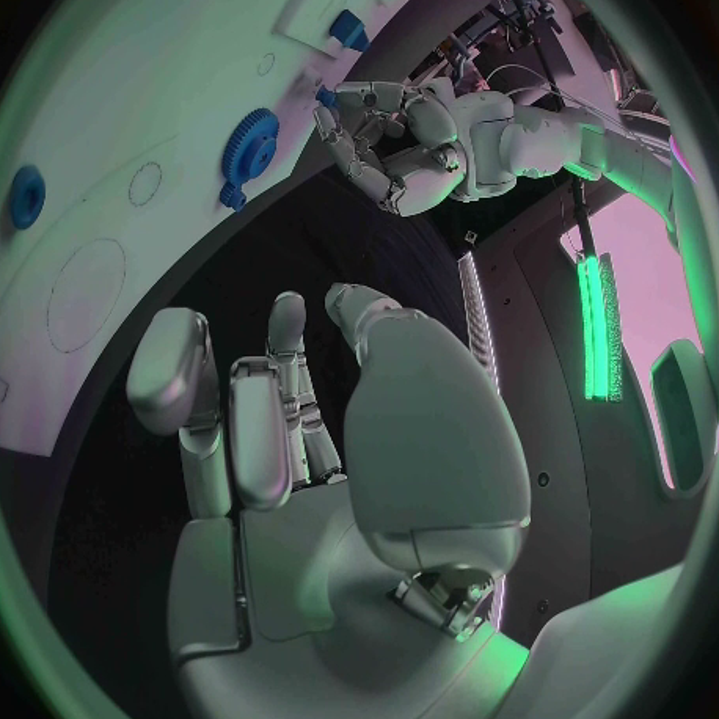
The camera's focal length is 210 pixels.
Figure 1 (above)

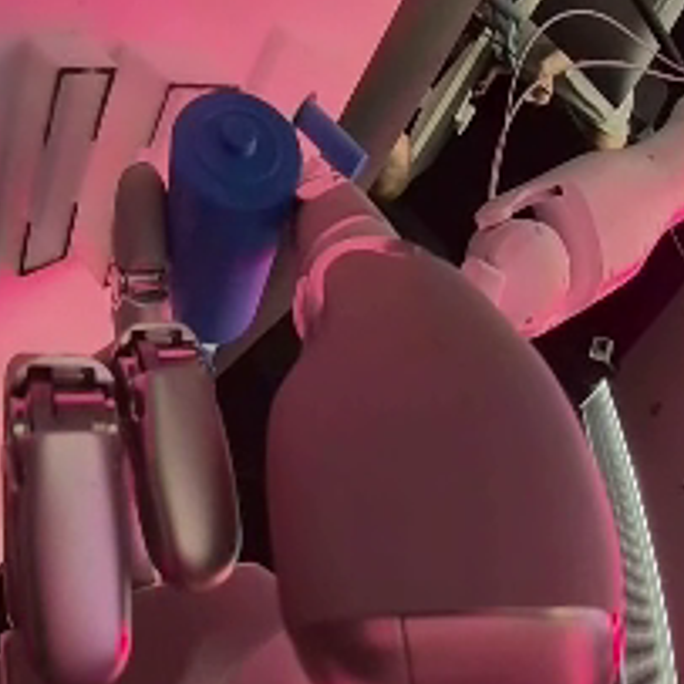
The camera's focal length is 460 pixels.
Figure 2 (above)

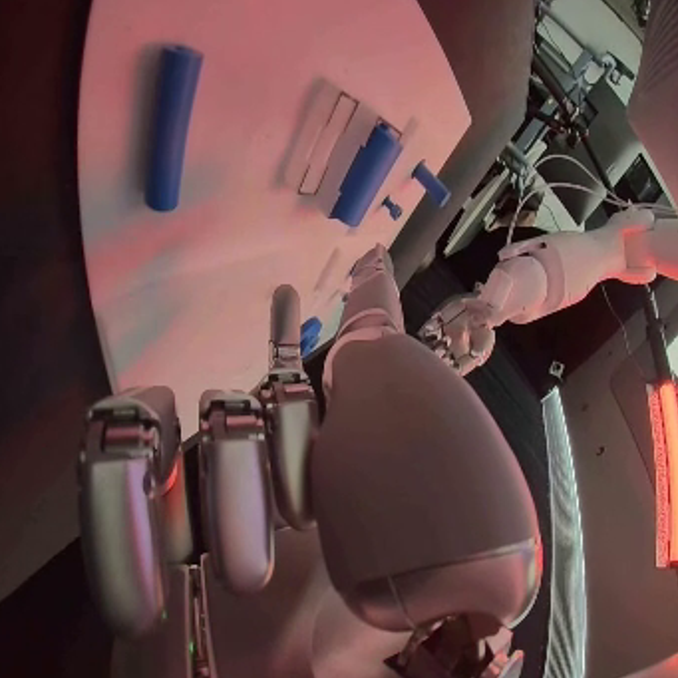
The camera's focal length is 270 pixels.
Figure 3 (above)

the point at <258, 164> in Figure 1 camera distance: 13.9 cm
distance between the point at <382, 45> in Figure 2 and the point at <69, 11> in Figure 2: 27.8 cm
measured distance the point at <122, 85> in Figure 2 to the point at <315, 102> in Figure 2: 14.9 cm
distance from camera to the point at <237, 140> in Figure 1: 10.9 cm
